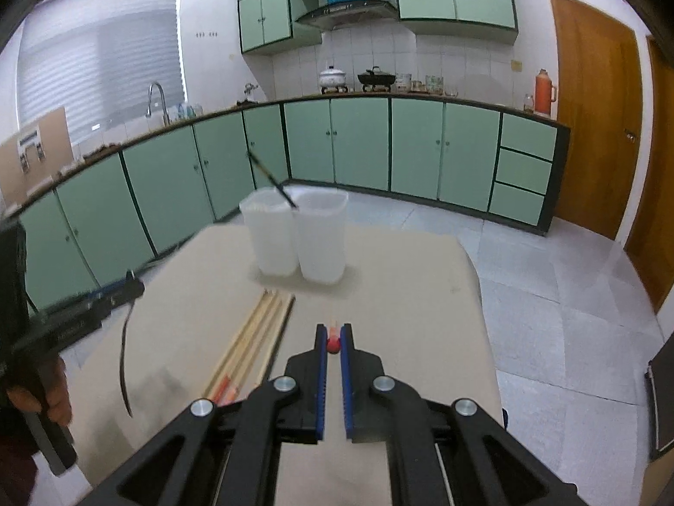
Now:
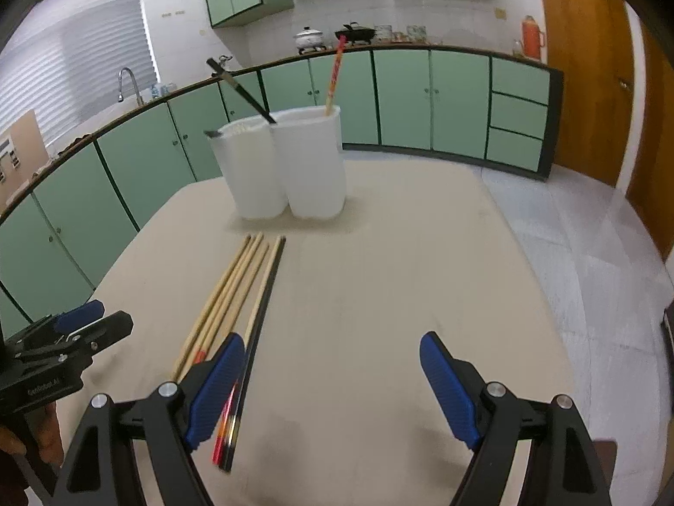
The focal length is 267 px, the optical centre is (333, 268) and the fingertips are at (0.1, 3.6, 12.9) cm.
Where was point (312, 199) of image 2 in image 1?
[319, 268]
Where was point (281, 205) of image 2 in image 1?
[294, 266]
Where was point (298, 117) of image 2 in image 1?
[313, 203]
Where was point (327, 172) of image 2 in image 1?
[332, 250]
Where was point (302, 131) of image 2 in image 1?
[316, 219]
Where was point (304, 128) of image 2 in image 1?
[317, 217]
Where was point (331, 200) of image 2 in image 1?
[333, 270]
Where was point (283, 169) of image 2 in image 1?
[298, 243]
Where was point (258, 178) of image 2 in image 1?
[277, 245]
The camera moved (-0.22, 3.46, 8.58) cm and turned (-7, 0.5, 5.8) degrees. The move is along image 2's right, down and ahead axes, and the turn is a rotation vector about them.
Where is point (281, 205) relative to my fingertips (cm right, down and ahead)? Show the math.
In image 1: (294, 266)
Lens distortion: too large to triangulate
Depth ≈ 33.2 cm
Right of the camera ≈ -6.6 cm
Down from the camera ≈ -8.1 cm
Offset = (right, down, depth) − fingertips = (-6.6, -8.1, 33.2) − (0.1, 3.6, 12.9) = (-6.7, -11.7, 20.3) cm
Between the fingers? no
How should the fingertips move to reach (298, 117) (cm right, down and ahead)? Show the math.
In image 1: (313, 203)
Lens distortion: too large to triangulate
Depth ≈ 27.7 cm
Right of the camera ≈ -4.1 cm
Down from the camera ≈ -17.9 cm
Offset = (right, down, depth) − fingertips = (-4.1, -17.9, 27.7) − (0.1, 3.6, 12.9) = (-4.2, -21.5, 14.8) cm
Between the fingers? no
